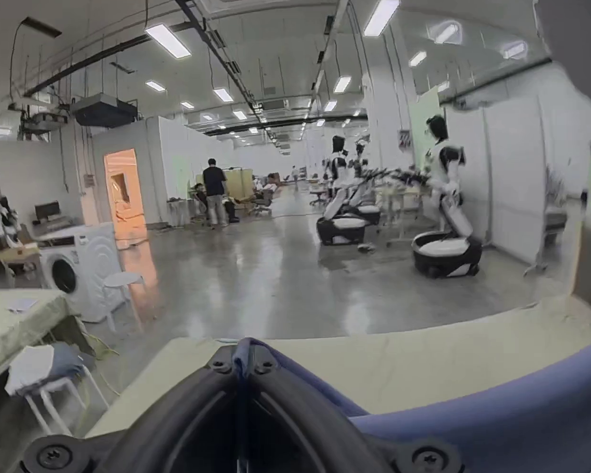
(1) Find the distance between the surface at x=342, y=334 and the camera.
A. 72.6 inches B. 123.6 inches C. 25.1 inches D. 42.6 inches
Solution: A
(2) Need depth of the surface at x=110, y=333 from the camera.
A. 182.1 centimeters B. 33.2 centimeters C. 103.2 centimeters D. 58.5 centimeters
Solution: A
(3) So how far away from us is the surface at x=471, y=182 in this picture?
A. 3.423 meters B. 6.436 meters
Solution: A
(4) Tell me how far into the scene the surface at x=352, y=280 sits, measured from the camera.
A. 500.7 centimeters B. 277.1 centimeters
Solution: B
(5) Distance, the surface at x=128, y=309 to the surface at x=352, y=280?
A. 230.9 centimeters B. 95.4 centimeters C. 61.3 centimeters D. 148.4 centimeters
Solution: A
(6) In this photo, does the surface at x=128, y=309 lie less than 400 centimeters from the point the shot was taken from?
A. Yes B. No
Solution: A
